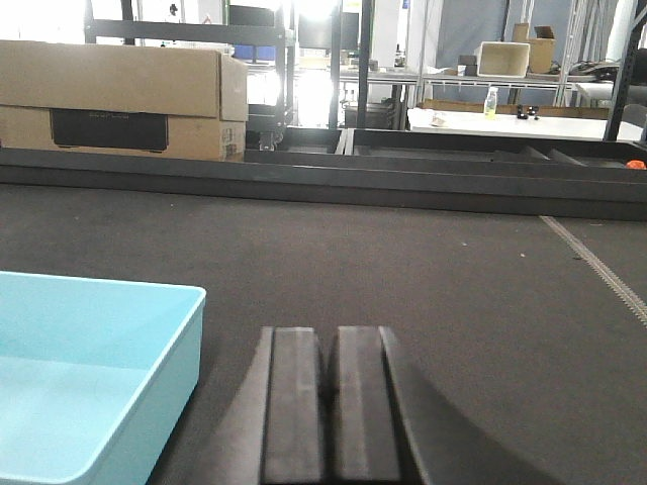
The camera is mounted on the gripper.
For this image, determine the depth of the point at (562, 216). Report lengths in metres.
That's 1.002 m.
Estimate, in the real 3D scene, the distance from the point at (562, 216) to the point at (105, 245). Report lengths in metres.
Straight line: 0.853 m.
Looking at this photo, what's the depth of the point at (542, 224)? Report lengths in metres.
0.959 m, roughly.
